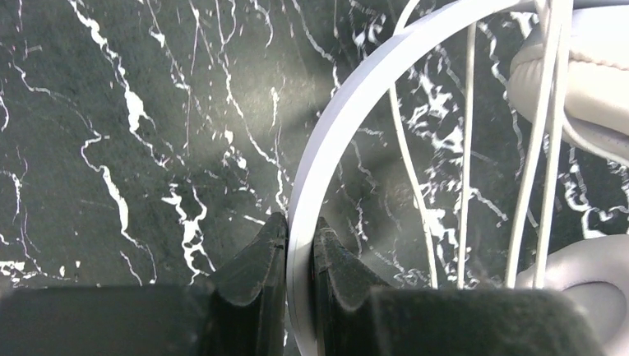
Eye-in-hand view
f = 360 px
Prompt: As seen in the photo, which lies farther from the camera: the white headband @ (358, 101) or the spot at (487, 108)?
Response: spot at (487, 108)

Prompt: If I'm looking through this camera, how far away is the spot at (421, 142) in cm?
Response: 29.3

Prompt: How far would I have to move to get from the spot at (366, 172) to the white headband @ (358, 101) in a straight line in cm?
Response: 18.3

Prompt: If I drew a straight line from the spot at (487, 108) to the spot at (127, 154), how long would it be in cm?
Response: 28.7

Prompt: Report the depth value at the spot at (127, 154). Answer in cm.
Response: 25.1

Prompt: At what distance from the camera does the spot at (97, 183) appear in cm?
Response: 24.9

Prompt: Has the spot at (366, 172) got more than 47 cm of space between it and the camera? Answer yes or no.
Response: No.

